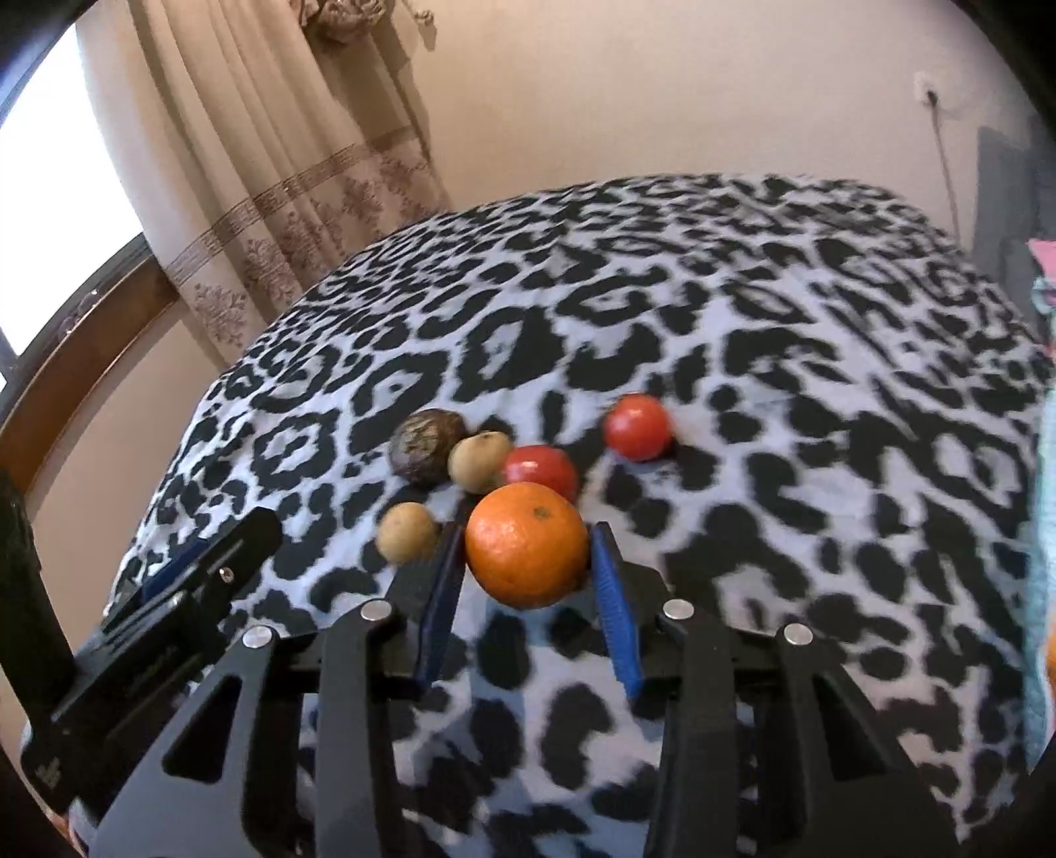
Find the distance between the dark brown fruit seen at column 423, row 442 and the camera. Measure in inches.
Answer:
7.1
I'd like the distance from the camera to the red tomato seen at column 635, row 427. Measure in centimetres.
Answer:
15.3
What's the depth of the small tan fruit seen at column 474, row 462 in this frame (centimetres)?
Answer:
16.6
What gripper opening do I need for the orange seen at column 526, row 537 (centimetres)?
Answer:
3.5
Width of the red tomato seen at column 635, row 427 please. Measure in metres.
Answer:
0.027
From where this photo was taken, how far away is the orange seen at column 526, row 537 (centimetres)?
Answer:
10.7
